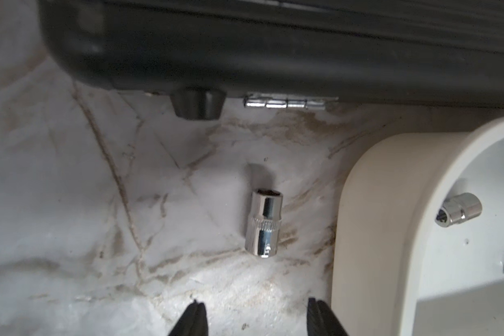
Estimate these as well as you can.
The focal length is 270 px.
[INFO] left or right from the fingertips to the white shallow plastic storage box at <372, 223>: Right.
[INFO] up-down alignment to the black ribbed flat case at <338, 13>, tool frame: 0.088 meters up.
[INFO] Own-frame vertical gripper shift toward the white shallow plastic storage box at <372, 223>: Up.
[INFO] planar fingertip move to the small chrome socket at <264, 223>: 0.002 meters to the right, 0.003 meters up.
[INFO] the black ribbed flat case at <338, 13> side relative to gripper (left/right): Right.
